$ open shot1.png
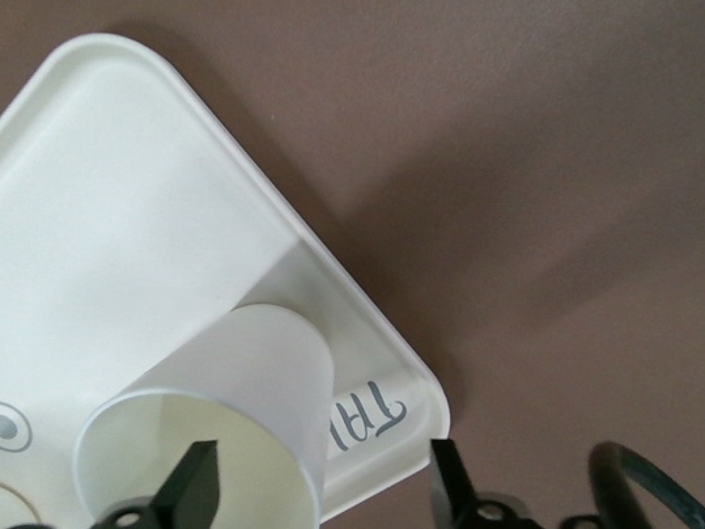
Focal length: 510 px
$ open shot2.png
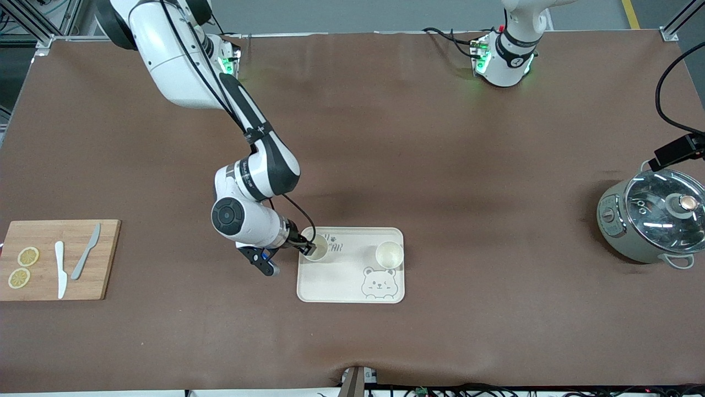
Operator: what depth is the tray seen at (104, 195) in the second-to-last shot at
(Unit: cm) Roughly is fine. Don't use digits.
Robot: Twenty-one centimetres
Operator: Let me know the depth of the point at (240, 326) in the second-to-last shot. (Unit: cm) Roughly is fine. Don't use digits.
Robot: Nineteen centimetres
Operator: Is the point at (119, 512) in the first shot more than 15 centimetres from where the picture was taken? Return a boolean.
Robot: False
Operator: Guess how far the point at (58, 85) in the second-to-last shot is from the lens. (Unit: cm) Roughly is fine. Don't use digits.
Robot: Nineteen centimetres
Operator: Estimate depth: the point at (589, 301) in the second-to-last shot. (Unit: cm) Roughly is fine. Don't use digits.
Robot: Twenty centimetres
